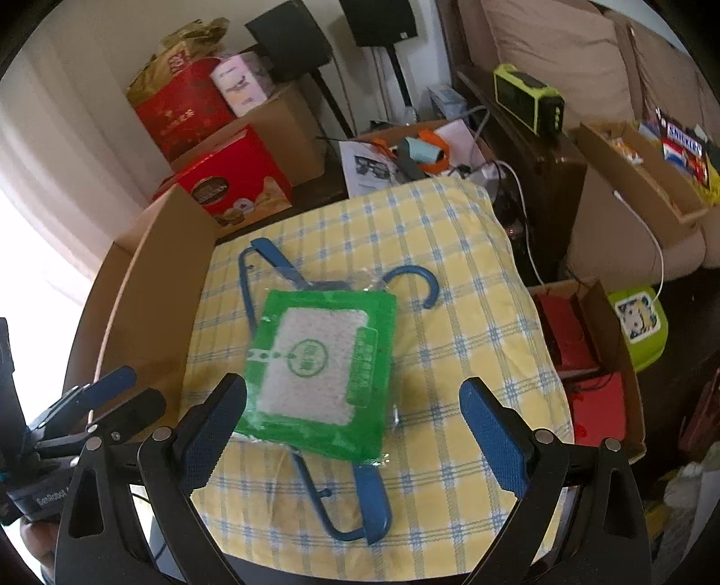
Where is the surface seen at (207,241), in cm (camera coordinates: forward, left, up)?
(37.3, 22.2, 8.6)

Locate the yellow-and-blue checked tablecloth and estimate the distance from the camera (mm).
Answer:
[450,279], 233 mm

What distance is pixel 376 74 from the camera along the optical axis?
0.729 metres

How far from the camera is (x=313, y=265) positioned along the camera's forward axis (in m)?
0.299

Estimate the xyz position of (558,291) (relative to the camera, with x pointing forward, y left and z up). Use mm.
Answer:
(404, -374, 13)

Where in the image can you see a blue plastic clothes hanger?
(276, 258)

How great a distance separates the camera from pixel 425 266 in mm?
250

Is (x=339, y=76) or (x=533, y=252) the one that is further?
(x=339, y=76)

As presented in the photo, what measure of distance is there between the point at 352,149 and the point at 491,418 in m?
0.687

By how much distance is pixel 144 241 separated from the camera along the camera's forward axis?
259 millimetres

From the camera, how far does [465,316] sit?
21.2cm

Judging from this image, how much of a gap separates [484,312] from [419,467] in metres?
0.130

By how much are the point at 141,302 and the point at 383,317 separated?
26.3 cm

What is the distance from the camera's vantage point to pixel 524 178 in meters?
0.382

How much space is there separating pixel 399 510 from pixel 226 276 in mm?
333

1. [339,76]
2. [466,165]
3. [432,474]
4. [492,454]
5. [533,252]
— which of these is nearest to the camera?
[492,454]

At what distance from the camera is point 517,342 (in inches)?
7.29

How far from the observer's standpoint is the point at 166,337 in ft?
0.887

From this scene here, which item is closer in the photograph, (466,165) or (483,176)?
(483,176)
